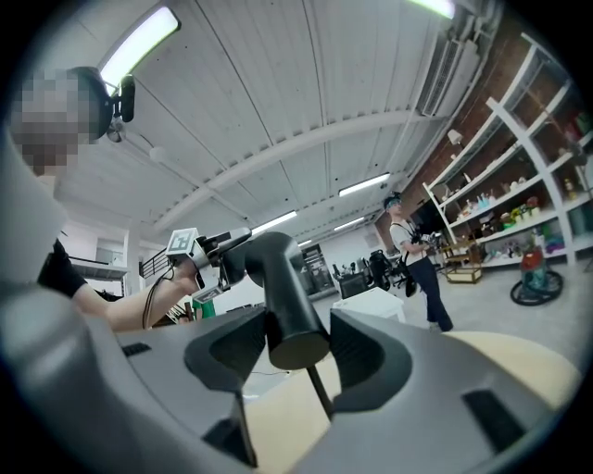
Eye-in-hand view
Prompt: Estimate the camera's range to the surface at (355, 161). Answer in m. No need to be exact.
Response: about 2.44m

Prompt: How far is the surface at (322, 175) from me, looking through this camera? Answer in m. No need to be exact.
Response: about 2.59m

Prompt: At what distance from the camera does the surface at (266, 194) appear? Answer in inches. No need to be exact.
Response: about 102in

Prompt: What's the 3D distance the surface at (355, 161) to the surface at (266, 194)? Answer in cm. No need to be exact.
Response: about 188cm

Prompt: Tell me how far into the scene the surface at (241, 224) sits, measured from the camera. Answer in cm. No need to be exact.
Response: about 329cm

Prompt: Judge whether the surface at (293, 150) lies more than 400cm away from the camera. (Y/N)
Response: N

